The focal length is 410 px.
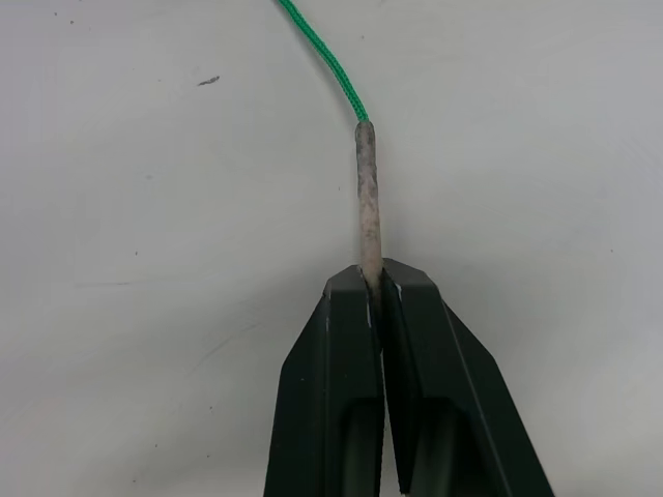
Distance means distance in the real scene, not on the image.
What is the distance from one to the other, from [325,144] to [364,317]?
0.052 m

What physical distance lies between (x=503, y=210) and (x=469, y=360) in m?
0.055

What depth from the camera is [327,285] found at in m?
0.082

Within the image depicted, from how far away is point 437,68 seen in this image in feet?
0.370

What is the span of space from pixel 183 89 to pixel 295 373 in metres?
0.081

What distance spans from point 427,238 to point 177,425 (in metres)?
0.074

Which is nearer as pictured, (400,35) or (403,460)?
(403,460)

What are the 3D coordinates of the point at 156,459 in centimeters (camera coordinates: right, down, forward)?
(-4.0, 4.9, 9.1)

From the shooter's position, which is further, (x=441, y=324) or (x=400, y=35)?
(x=400, y=35)

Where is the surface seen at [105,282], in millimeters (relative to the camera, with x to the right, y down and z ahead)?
(-54, 9, 97)

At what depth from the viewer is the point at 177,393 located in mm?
94

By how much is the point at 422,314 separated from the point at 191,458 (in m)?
0.064

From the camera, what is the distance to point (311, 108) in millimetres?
107

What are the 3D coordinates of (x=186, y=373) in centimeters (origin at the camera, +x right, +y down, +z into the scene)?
(-3.4, 3.0, 9.4)

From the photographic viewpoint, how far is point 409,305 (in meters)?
0.072

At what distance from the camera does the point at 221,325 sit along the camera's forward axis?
0.097 metres

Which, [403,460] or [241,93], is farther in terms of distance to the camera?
[241,93]

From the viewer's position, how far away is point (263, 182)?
10.2 cm

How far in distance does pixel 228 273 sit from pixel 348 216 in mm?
32

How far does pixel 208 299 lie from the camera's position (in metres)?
0.097

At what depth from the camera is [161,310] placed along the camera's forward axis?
0.096m
